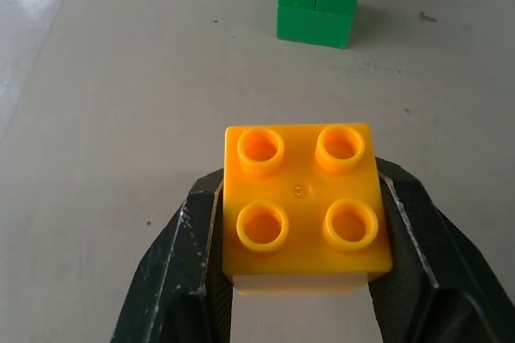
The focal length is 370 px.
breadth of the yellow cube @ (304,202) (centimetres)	3.3
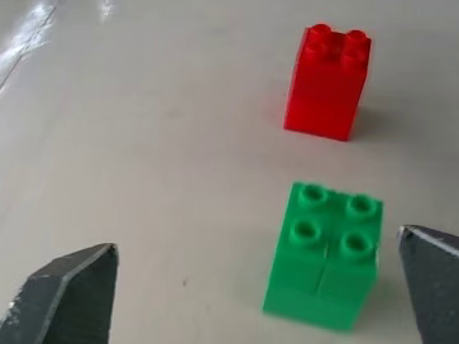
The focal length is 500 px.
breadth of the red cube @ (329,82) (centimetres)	3.0
